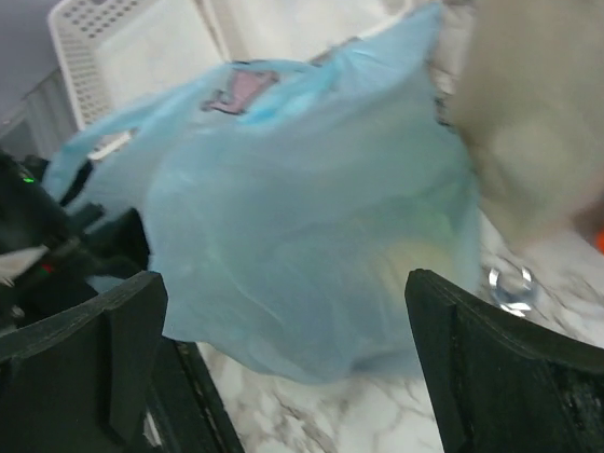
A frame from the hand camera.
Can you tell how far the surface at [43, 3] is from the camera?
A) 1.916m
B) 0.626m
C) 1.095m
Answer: B
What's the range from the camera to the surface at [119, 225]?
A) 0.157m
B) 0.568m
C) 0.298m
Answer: C
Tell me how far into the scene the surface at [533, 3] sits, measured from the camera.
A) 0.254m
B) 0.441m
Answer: A
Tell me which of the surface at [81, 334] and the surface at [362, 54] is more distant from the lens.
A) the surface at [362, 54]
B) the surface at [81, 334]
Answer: A
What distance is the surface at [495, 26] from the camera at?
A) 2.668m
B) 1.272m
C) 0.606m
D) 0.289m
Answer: D
